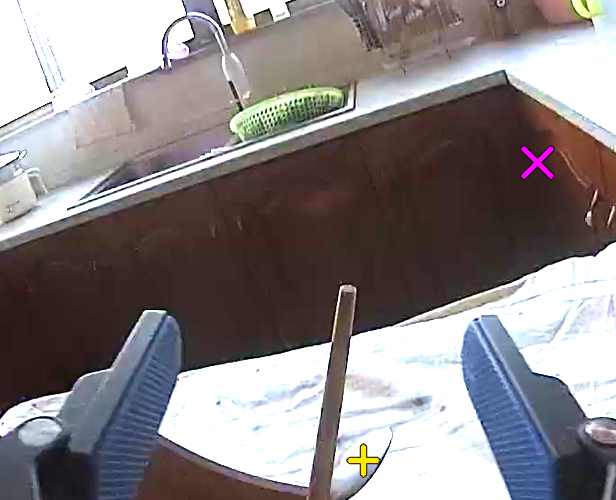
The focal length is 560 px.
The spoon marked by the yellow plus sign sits 175 millimetres from the camera.
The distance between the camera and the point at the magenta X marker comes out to 1067 millimetres.
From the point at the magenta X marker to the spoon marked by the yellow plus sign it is 1030 millimetres.
